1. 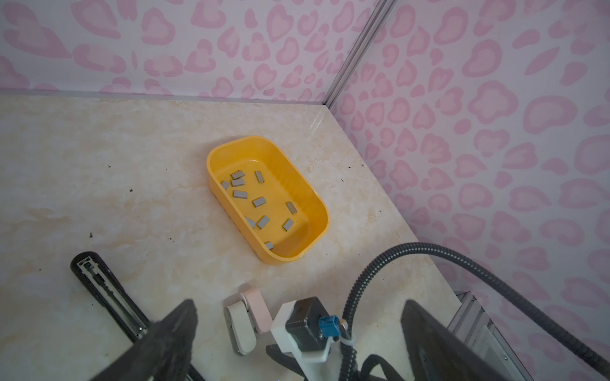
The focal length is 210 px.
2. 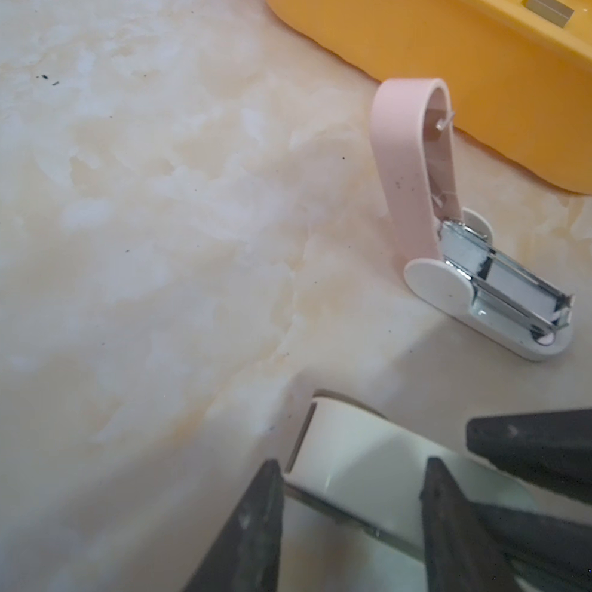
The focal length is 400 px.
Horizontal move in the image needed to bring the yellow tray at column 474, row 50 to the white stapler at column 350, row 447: left.
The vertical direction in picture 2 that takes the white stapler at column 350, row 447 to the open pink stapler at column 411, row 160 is up.
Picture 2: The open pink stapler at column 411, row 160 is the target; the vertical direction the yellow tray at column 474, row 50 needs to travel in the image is down.
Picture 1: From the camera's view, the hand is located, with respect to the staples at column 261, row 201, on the right.
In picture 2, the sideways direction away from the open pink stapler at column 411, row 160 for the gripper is left.
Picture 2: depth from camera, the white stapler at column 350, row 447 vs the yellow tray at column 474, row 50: closer
